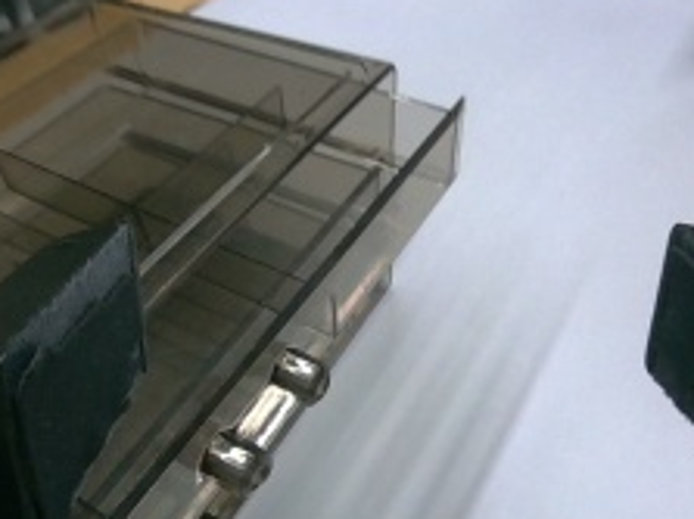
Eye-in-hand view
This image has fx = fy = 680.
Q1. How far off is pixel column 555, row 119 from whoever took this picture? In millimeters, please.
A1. about 374 mm

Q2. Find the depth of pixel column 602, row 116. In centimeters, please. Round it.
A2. about 38 cm

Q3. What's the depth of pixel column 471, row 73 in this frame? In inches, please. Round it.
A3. about 16 in

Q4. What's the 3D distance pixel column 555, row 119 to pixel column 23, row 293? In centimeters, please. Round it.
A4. about 34 cm

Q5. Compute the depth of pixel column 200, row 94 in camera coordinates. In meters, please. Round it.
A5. about 0.25 m

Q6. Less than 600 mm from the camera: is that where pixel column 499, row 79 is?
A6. yes

